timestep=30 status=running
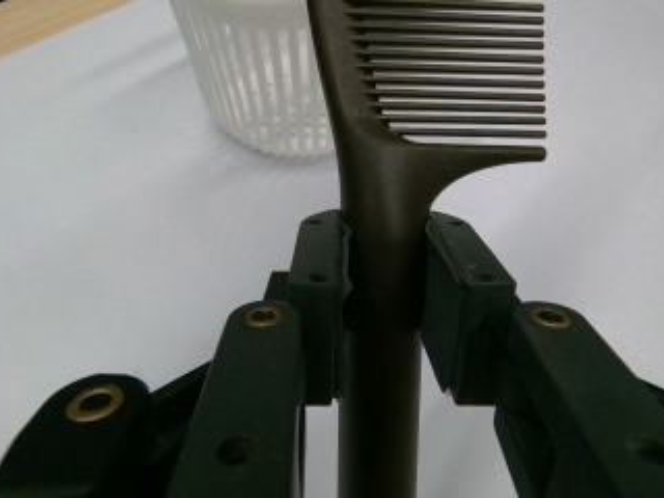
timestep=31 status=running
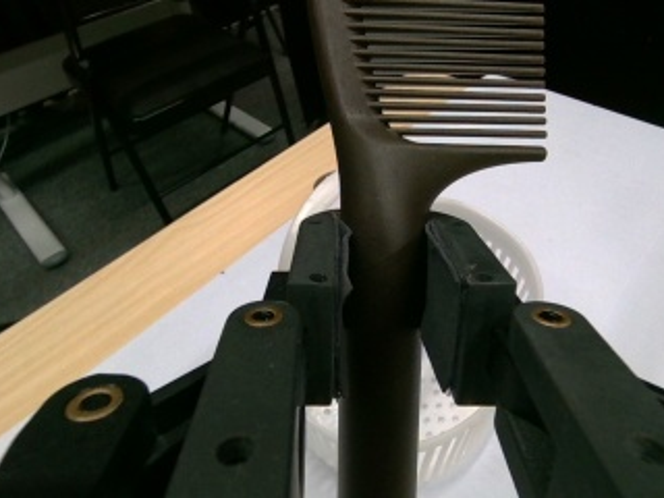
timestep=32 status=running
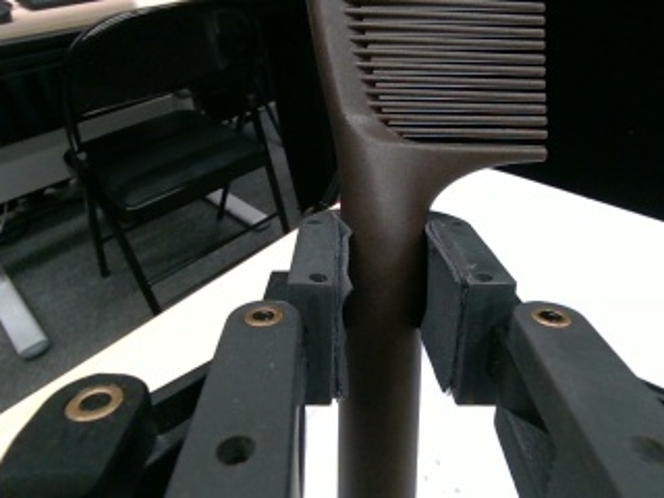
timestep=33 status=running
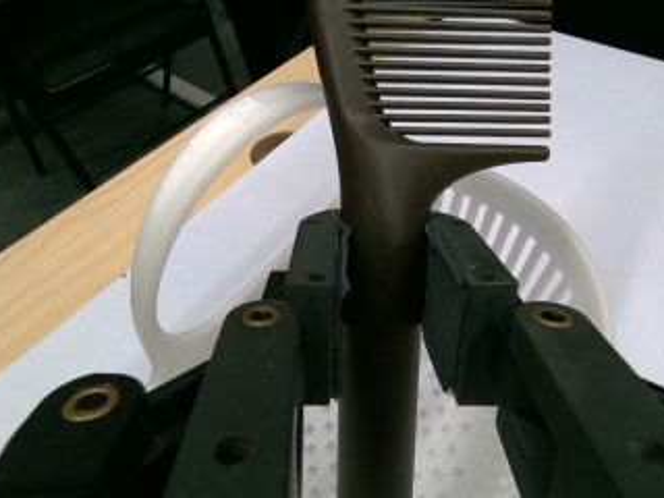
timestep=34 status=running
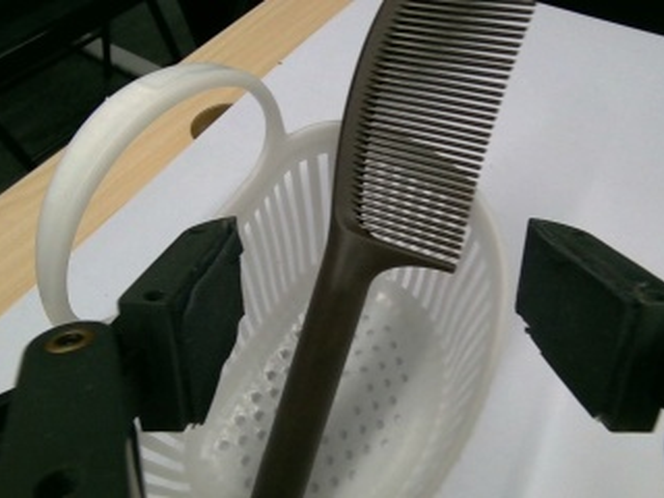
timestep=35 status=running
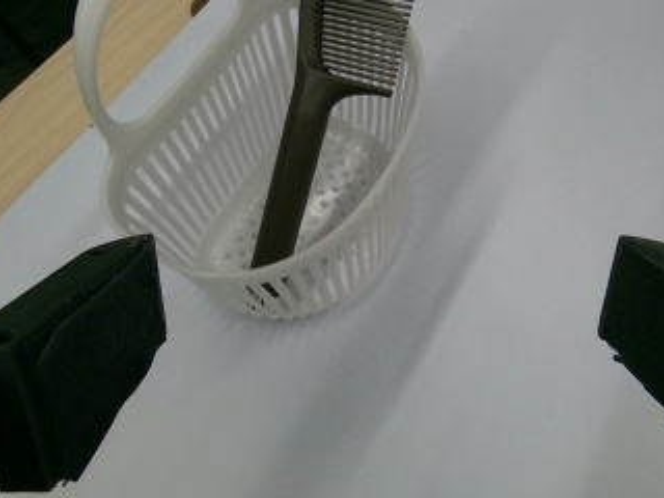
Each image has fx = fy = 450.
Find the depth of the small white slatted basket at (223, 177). 9.1 in.
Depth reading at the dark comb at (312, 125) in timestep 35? 7.5 in.
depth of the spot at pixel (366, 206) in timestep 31 3.9 in.
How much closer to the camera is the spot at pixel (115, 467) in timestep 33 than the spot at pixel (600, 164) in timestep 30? 7.5 in.
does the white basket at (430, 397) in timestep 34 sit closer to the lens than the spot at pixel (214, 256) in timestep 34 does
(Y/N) N.
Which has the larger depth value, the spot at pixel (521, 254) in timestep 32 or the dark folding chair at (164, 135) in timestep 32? The dark folding chair at (164, 135) in timestep 32.
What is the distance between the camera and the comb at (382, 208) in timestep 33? 3.8 in.
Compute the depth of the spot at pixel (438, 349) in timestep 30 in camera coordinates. 3.5 in.
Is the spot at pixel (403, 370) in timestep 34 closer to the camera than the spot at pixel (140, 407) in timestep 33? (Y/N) N.
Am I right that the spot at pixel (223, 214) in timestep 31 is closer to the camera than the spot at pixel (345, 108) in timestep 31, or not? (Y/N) N.
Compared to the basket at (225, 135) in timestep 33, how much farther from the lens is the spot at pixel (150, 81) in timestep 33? 55.6 in.
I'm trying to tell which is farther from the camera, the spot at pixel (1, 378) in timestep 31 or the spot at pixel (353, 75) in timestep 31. The spot at pixel (1, 378) in timestep 31.
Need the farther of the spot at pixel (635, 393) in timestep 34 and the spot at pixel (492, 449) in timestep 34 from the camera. The spot at pixel (492, 449) in timestep 34.
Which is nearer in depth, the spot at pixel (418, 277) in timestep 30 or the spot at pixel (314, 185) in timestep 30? The spot at pixel (418, 277) in timestep 30.
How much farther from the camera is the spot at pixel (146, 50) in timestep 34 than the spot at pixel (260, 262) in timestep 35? 49.5 in.
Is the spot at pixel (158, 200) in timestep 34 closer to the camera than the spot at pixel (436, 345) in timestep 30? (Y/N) N.
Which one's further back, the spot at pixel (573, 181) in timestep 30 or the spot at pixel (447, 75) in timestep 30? The spot at pixel (573, 181) in timestep 30.
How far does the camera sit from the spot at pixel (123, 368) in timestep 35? 3.1 in.
